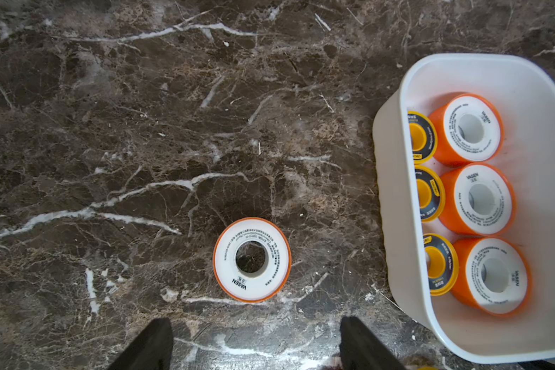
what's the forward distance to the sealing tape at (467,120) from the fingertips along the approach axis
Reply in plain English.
That'd be 198 mm.
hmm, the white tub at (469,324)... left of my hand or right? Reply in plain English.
My answer: right.
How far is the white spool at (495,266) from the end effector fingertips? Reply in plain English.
The white spool at (495,266) is 282 mm away.
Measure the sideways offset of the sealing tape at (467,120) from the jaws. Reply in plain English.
Close to 229 mm right.
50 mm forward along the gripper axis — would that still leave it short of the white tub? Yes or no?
Yes
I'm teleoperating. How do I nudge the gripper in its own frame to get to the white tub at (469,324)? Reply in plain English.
You'd move 207 mm right, 118 mm down and 87 mm forward.
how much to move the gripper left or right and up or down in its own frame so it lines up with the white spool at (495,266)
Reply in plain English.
Go 243 mm right and 80 mm down.
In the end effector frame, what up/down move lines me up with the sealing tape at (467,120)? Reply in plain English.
About 40 mm up.
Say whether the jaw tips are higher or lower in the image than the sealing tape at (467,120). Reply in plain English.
The jaw tips are lower in the image.
